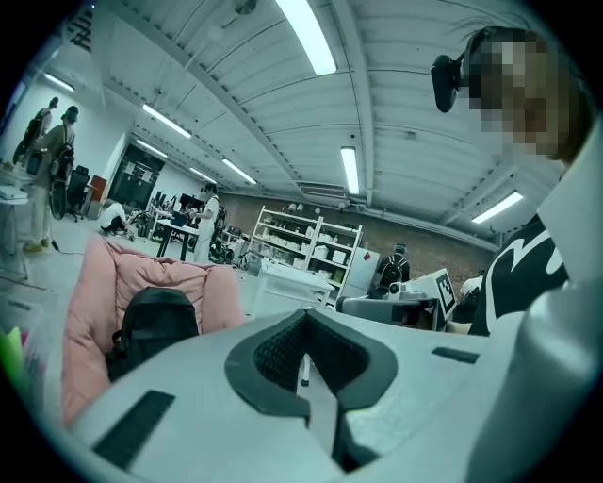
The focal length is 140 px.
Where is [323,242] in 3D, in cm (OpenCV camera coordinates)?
(50.9, 5.6, 358.5)

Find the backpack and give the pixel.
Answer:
(153,322)

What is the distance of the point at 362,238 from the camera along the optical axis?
143.79 inches

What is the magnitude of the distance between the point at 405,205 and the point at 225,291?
158.75 inches

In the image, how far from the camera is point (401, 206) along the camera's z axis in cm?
323.9

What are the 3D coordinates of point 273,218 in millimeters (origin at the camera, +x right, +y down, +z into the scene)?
(-947, -708, 4422)

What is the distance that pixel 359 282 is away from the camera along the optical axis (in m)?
2.971

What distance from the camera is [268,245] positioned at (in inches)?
160.98

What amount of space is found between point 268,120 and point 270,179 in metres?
2.363

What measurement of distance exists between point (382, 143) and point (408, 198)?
66.14 inches

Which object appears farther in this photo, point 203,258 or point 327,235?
point 327,235

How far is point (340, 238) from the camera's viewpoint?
360.5 cm

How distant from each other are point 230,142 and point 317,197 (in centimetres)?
273.2

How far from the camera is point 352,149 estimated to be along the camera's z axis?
170.8 centimetres

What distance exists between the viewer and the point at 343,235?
11.833ft

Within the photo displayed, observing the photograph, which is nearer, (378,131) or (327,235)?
(378,131)

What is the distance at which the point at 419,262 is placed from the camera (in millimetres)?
3005

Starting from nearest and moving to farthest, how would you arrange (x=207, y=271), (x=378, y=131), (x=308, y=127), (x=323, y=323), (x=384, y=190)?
(x=323, y=323)
(x=207, y=271)
(x=378, y=131)
(x=308, y=127)
(x=384, y=190)

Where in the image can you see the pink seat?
[87,301]
